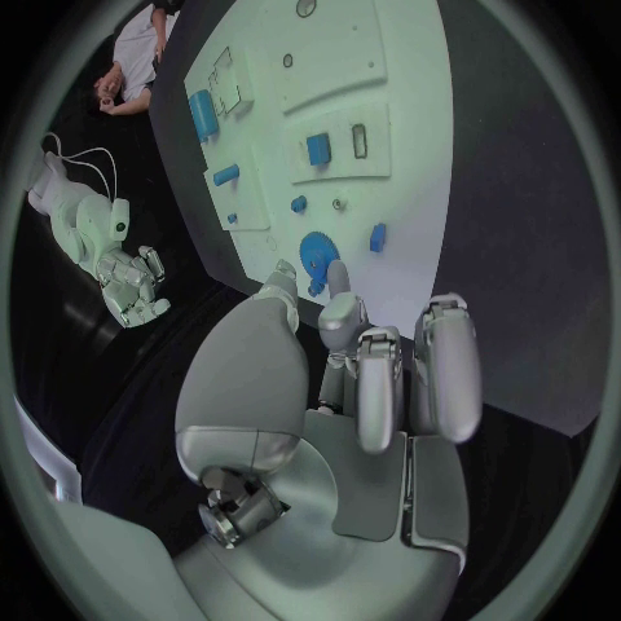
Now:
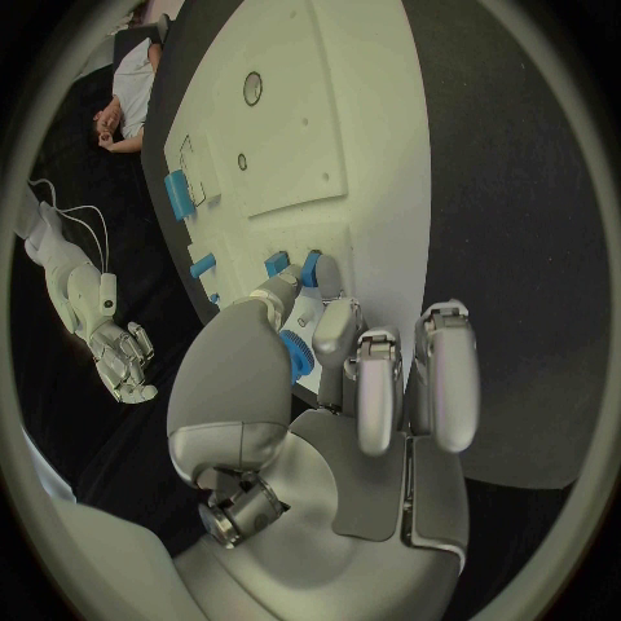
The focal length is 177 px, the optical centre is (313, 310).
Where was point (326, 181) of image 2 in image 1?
[371, 67]
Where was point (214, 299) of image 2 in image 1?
[230, 221]
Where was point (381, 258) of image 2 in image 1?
[416, 131]
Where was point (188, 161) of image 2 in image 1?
[221, 74]
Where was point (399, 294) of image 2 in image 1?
[432, 163]
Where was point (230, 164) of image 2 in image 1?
[272, 67]
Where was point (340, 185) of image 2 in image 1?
[383, 70]
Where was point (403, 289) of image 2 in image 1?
[435, 158]
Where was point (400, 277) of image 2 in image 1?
[433, 147]
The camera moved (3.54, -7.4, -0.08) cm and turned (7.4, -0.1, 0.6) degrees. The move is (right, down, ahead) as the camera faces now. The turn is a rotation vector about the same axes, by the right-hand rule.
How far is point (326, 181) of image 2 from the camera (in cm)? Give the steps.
In image 1: (371, 67)
Lens distortion: too large to triangulate
Estimated depth ~ 10.0 cm
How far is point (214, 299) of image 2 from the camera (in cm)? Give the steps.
In image 1: (230, 221)
Lens distortion: too large to triangulate
Estimated depth ~ 29.1 cm
